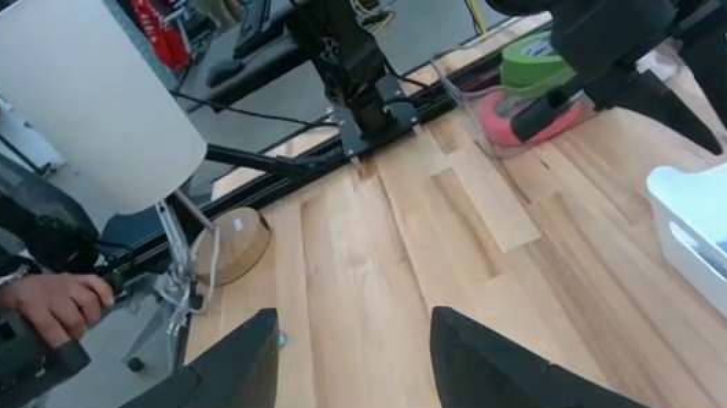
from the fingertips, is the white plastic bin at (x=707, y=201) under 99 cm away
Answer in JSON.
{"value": true}
